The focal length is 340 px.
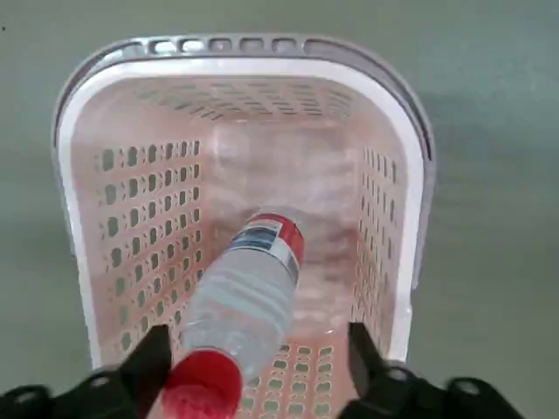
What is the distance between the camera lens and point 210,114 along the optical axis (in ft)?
0.923

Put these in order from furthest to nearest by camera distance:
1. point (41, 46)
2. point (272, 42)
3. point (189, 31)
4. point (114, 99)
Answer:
point (41, 46)
point (189, 31)
point (114, 99)
point (272, 42)

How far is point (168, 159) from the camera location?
0.858 feet

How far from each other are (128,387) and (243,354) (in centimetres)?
5.2

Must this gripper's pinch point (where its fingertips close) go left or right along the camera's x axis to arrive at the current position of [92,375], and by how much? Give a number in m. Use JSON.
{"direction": "left", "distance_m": 0.048}

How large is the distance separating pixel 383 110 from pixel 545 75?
0.235 meters

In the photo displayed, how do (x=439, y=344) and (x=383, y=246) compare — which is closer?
(x=383, y=246)

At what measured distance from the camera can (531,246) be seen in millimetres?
312

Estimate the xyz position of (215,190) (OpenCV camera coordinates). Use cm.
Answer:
(-6.3, -2.0, 32.8)

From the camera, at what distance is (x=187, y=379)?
126mm

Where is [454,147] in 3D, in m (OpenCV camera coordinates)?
(0.156, -0.057, 0.302)

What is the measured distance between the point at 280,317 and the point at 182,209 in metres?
0.157

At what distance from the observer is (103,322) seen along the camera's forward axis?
0.212m

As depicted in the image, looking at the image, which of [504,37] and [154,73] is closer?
[154,73]

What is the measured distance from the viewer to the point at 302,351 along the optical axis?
34.4 cm

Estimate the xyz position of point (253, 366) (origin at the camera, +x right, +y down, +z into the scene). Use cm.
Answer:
(-1.2, 6.9, 15.0)

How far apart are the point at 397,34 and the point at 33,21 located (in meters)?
0.350

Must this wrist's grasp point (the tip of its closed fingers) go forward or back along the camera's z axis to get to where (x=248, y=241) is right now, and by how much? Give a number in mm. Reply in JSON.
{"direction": "forward", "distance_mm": 69}

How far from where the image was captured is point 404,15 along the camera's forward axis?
0.283 m

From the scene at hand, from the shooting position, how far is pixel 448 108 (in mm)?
295

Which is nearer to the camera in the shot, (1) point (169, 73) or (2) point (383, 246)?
(1) point (169, 73)

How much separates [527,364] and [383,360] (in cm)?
33.5

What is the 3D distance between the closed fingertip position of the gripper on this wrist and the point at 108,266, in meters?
0.117

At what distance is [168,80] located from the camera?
16.1 cm

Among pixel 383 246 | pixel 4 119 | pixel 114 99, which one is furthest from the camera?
pixel 4 119

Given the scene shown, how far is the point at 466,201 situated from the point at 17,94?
467 millimetres

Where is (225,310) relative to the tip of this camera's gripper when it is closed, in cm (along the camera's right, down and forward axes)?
(-1.8, -0.7, 0.7)
